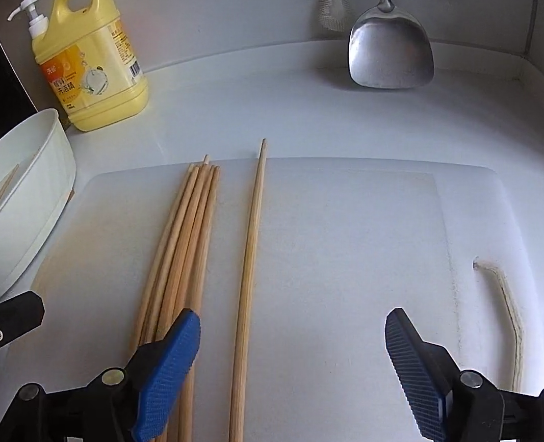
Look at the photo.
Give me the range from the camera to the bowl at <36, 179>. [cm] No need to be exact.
24
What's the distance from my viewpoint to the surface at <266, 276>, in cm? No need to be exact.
19
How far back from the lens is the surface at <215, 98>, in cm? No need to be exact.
38
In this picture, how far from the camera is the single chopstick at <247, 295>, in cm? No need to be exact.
18
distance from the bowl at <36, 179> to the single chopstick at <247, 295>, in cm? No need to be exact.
24
